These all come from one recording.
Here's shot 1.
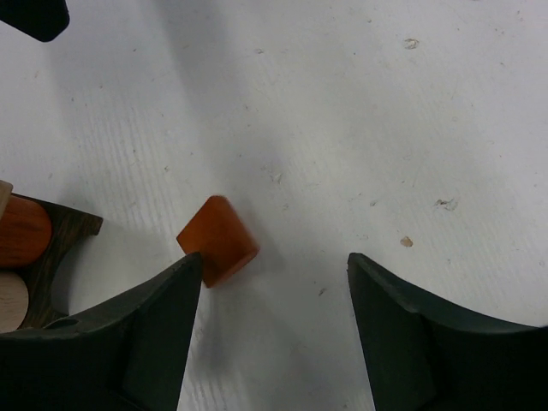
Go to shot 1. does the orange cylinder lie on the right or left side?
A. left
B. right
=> A
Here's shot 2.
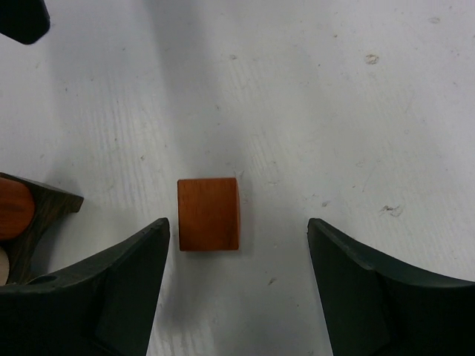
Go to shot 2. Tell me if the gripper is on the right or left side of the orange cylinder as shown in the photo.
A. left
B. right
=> B
